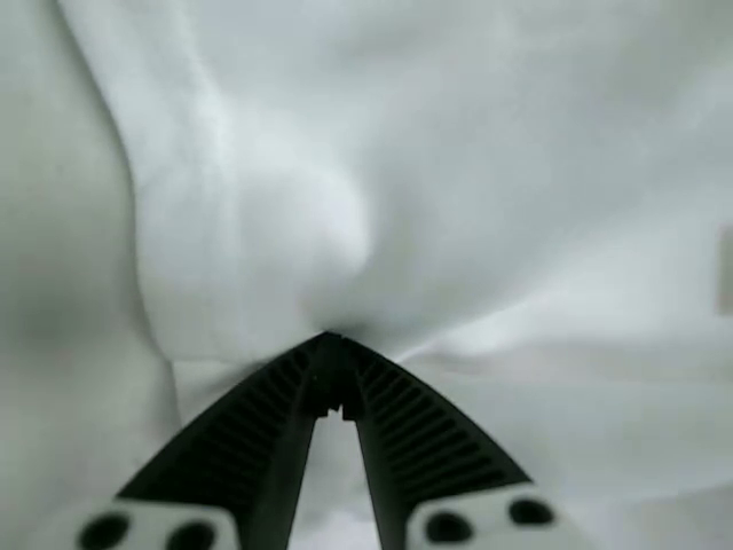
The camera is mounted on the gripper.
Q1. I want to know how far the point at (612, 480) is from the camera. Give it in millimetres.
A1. Approximately 175 mm

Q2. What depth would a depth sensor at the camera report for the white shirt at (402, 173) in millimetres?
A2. Approximately 127 mm

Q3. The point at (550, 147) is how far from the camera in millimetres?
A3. Approximately 128 mm

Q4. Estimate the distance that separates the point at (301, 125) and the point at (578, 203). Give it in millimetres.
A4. Approximately 73 mm

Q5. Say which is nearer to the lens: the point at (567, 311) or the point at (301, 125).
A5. The point at (301, 125)

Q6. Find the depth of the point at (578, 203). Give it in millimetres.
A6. Approximately 134 mm

